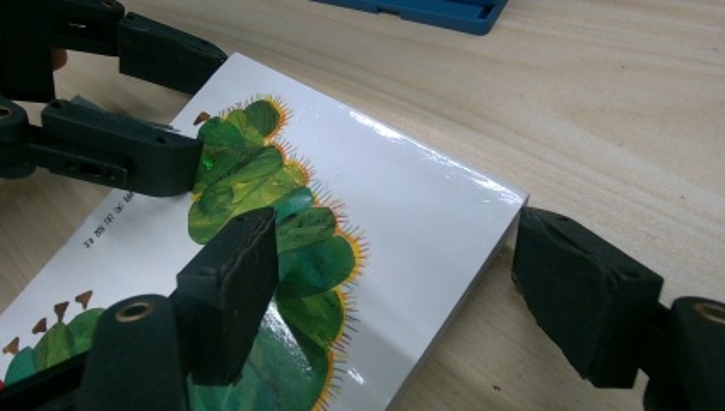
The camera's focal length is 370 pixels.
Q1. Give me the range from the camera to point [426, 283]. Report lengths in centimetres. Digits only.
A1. 9.6

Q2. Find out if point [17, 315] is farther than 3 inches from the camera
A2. yep

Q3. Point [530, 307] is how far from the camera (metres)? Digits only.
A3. 0.083

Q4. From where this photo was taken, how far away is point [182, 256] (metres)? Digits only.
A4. 0.107

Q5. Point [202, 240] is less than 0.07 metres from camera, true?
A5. nope

